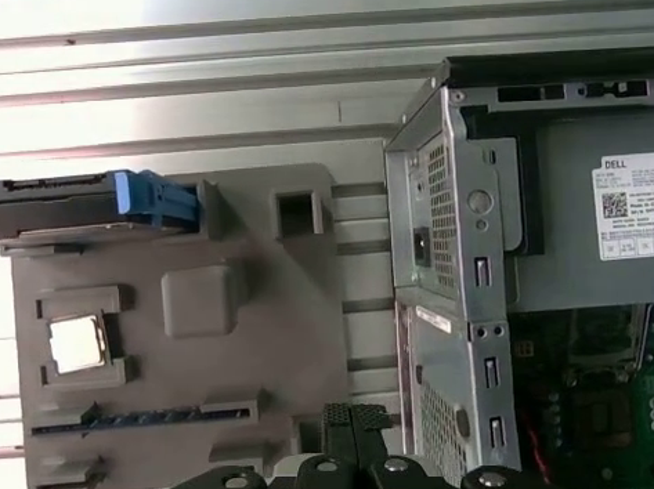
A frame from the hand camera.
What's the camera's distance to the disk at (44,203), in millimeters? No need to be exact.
218
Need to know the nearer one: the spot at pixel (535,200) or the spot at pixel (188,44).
spot at pixel (535,200)
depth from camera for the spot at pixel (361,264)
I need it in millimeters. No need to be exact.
381
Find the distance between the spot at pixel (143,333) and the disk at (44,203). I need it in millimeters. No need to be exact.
167
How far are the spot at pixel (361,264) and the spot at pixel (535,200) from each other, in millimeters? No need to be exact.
180
